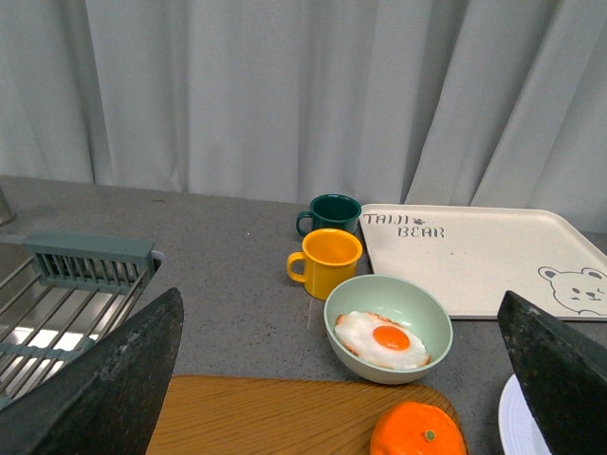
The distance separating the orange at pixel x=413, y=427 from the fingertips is 9.4 in.
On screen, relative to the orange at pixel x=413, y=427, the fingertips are higher.
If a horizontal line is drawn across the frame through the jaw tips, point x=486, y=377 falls below it.
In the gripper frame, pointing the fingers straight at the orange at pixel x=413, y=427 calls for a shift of 3.0 in to the right and 8.1 in down.
